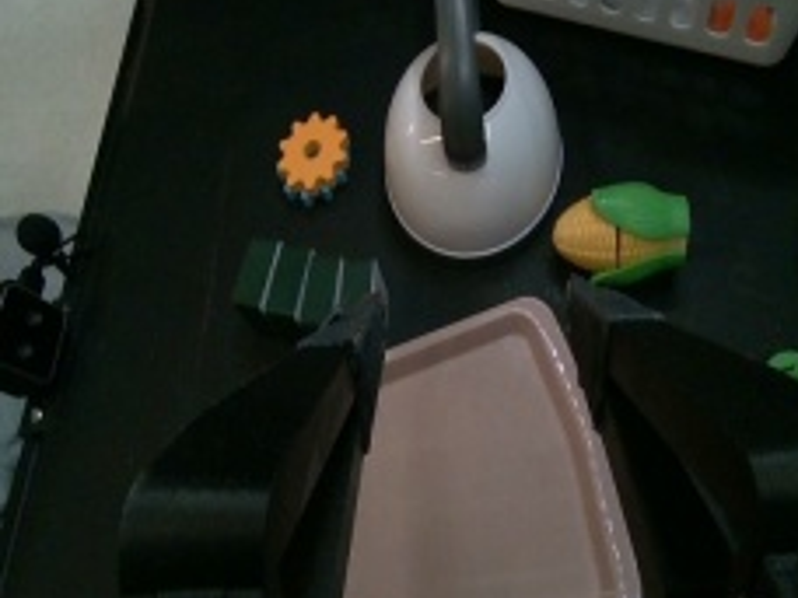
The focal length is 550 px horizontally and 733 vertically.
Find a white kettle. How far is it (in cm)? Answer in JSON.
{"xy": [474, 152], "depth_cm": 31.4}
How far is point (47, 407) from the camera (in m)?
0.367
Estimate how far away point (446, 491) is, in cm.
31.4
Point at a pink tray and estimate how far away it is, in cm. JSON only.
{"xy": [491, 550], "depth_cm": 29.8}
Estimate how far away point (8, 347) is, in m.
0.340
